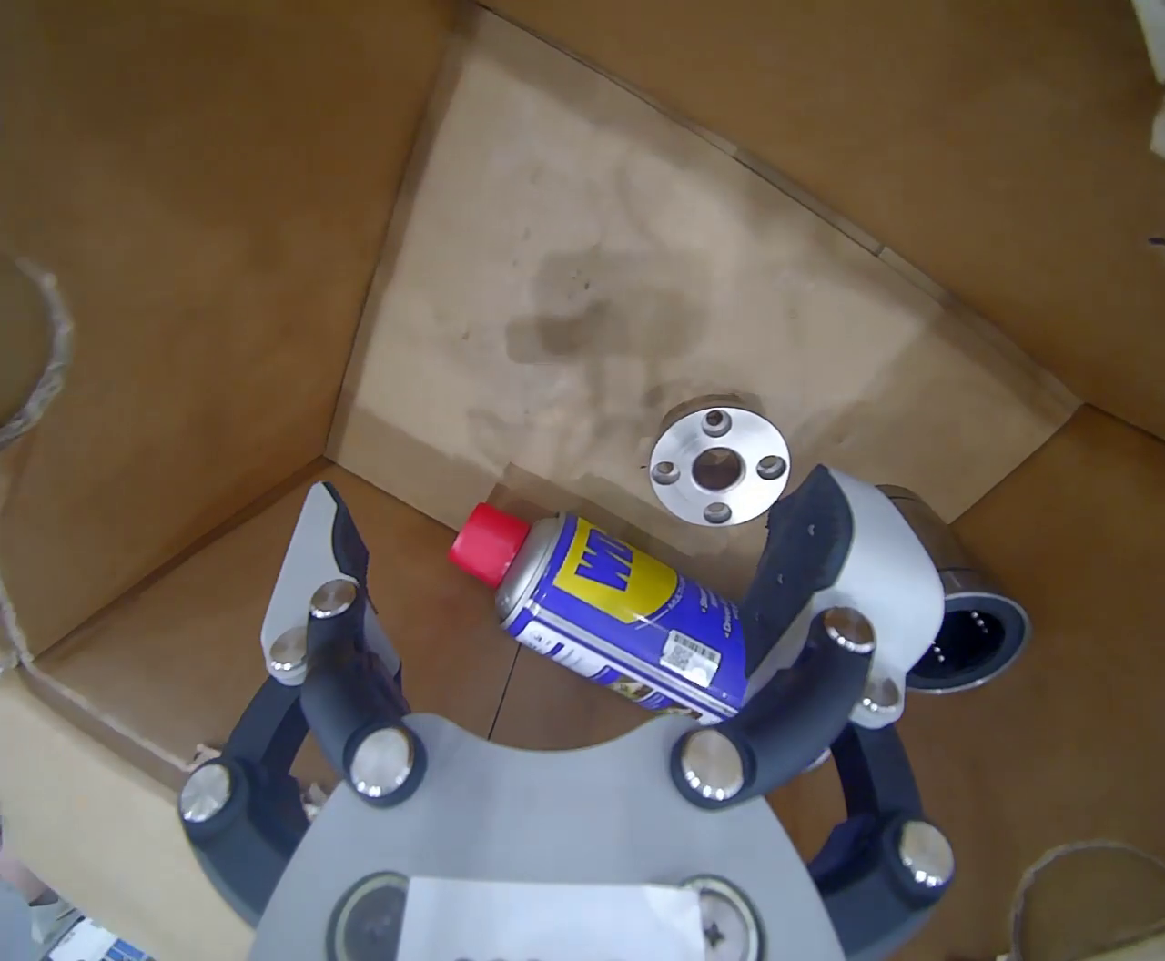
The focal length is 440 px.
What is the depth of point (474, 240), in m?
0.189
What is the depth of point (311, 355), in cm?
19.5
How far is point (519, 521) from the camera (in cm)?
21.3
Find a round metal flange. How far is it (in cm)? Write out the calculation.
Location: (721, 468)
Endpoints: (650, 466), (789, 466)
Apparent size = 789 - 650 = 139 px
Actual size ~ 6.3 cm
Distance = focal length * actual size / apparent size = 440 * 6.3 / 139 = 19.9 cm
